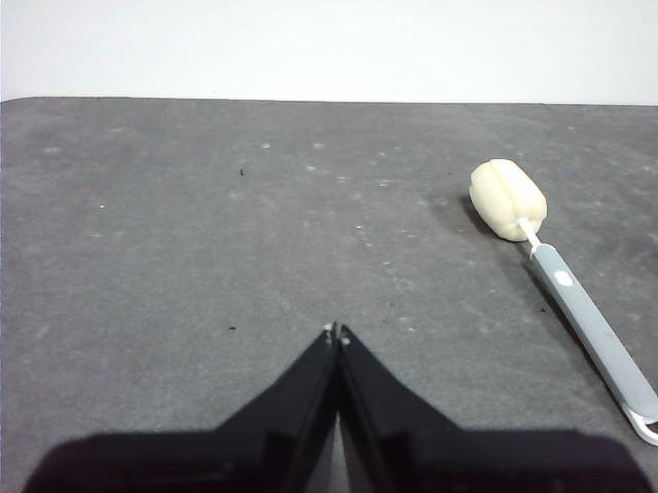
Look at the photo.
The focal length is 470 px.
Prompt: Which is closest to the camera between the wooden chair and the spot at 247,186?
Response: There isn't a wooden chair in this view.

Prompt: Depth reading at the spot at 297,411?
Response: 8.5cm, roughly.

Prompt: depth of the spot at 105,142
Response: Maybe 54.2cm.

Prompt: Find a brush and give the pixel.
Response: 576,307

